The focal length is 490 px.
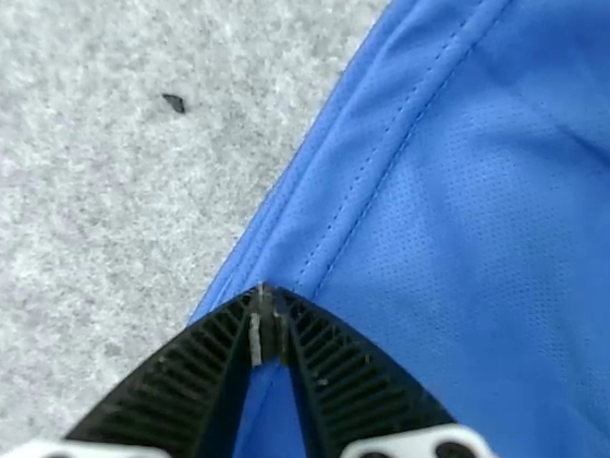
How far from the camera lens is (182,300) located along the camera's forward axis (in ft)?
0.442

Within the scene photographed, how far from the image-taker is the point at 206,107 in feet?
0.410

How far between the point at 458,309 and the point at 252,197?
61 millimetres

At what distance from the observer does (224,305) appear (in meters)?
0.115

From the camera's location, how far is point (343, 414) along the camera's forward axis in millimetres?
86

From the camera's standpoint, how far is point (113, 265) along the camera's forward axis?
13.2 centimetres

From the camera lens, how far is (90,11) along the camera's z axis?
12.0 cm

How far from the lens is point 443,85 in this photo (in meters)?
0.118

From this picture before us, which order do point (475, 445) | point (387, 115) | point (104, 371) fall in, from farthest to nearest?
point (104, 371)
point (387, 115)
point (475, 445)

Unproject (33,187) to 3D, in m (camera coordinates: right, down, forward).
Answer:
(-0.071, -0.011, 0.128)

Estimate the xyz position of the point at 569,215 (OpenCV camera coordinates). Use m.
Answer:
(0.065, -0.003, 0.125)

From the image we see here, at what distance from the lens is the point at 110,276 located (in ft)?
0.436

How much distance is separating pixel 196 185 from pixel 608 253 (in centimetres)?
10.6

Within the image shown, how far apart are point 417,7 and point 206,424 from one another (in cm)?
9.9

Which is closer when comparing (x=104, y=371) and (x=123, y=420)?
(x=123, y=420)

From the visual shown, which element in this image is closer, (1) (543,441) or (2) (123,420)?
(2) (123,420)

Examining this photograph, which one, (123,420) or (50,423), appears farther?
(50,423)

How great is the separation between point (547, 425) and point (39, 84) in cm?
16.0

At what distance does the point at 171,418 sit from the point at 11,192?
8.0cm

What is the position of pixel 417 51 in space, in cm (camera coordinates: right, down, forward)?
(2.6, -4.1, 11.5)

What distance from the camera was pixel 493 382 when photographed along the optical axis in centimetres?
13.4

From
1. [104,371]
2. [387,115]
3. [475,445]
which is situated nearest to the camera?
[475,445]

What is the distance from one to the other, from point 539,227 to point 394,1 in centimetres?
6.5
